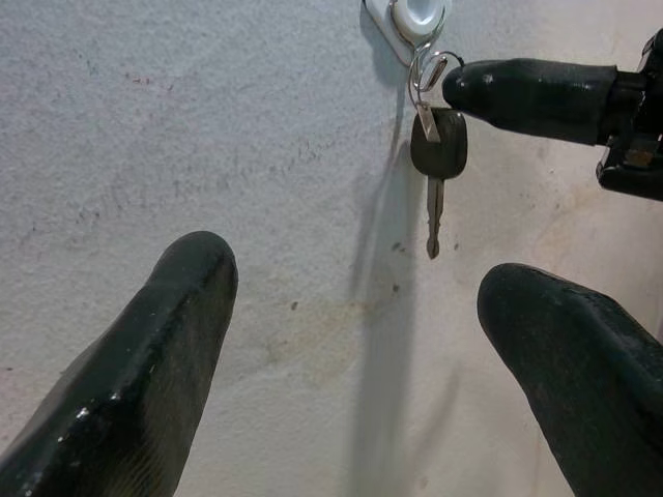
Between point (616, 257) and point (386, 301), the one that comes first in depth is point (386, 301).
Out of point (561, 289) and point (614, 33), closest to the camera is point (561, 289).
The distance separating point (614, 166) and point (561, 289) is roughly 11.8 cm.
